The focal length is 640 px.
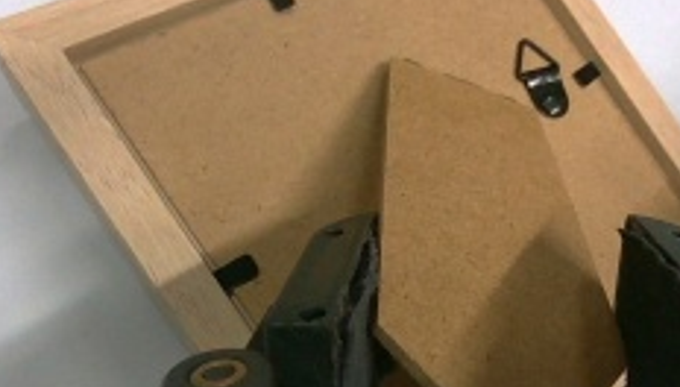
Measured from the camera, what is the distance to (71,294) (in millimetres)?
137

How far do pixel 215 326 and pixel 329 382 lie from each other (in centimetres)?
4.8

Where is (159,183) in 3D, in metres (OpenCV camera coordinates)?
(-0.031, -0.001, 0.120)

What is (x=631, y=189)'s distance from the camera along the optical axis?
5.59 inches

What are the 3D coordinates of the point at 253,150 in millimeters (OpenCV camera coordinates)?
(-16, -8, 126)

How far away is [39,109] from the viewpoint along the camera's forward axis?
0.381 ft

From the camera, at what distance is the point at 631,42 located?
19.2 cm

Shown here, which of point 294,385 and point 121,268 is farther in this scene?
point 121,268

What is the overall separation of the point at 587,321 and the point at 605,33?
0.092 meters

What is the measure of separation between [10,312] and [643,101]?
0.475 feet

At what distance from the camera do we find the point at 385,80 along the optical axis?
137mm

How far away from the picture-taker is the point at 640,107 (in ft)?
0.478

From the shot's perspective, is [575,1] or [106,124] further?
[575,1]

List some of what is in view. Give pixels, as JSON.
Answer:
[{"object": "small hanger", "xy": [540, 74]}]

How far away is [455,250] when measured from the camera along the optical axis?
0.291 ft

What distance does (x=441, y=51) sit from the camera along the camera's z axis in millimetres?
142

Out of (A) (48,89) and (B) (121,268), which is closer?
(A) (48,89)
